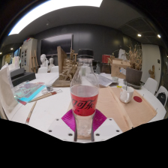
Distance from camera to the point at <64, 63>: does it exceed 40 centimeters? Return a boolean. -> True
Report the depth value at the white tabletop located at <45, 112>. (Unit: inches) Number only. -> 10
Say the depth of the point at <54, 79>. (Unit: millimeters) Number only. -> 765
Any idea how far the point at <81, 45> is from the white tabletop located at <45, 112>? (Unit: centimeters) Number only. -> 258
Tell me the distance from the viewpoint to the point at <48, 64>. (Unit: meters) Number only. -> 2.33
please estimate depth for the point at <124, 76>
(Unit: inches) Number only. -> 34
